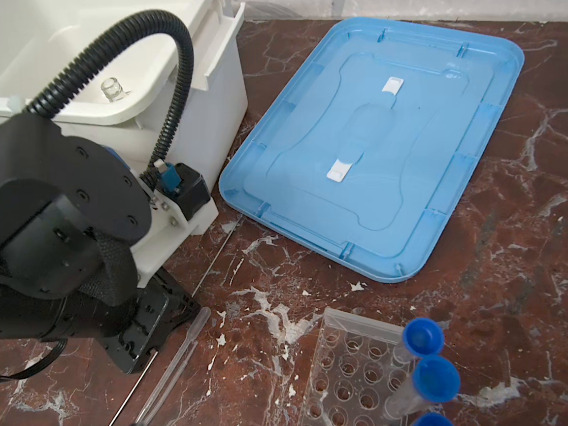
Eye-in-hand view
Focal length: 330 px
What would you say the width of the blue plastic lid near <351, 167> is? Around 10.0 in
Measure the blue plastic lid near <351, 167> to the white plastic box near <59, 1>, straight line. Around 17.2 in
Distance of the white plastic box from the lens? Around 17.5 in
